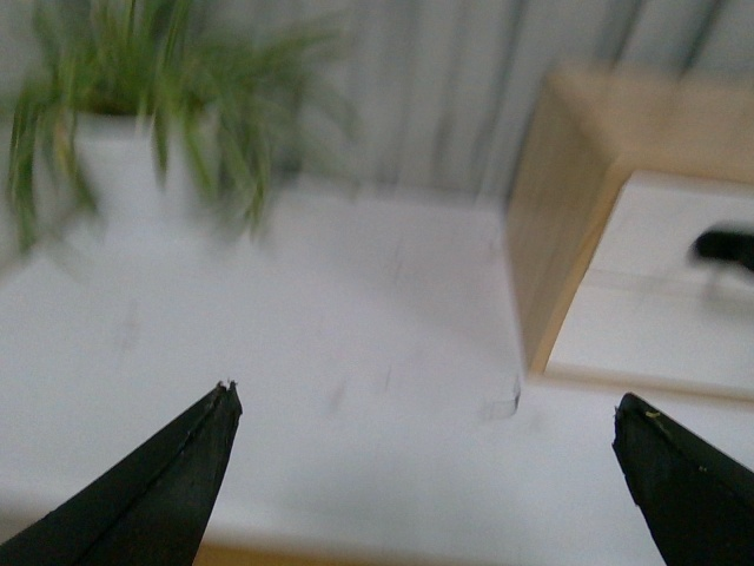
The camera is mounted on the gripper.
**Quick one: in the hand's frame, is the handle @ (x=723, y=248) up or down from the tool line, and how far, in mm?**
64mm down

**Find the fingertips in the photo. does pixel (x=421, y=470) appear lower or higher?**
Lower

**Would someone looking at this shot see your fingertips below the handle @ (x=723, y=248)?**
Yes

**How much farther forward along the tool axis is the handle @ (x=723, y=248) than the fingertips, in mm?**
210mm

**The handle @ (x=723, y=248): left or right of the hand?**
Right

